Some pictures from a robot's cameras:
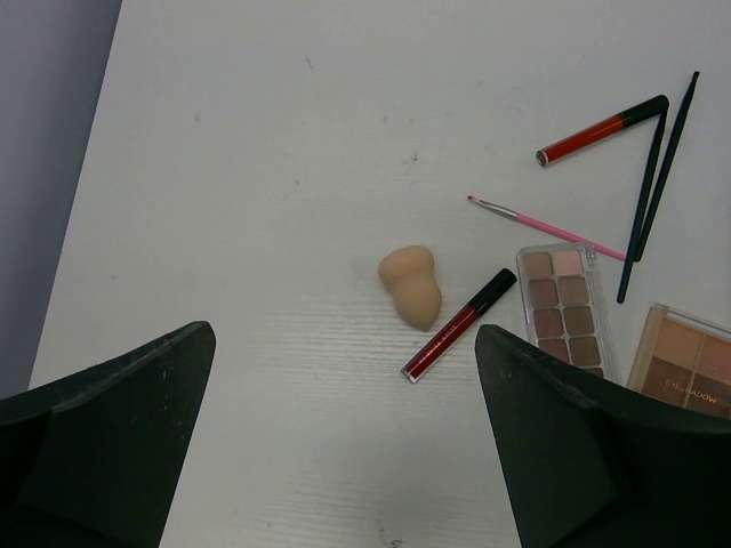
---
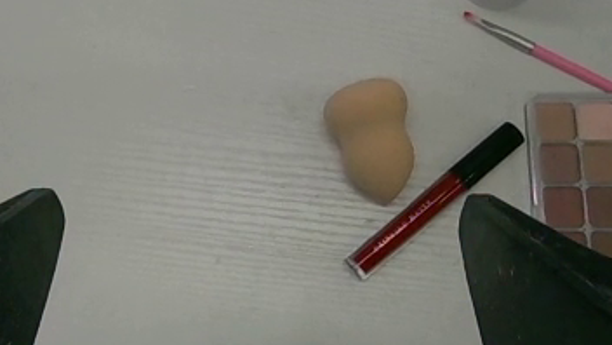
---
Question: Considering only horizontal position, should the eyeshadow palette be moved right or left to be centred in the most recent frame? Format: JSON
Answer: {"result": "left"}

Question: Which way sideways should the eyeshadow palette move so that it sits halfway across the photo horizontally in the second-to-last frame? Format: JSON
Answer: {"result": "left"}

